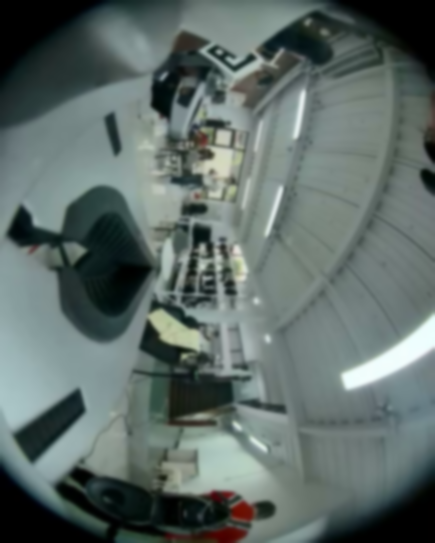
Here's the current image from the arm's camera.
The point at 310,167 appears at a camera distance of one hundred seventy-three centimetres.
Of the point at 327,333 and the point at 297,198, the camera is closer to the point at 327,333.
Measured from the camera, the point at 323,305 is one hundred sixty-two centimetres away.
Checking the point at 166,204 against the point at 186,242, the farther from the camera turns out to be the point at 166,204.
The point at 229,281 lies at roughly two hundred seventy-eight centimetres from the camera.
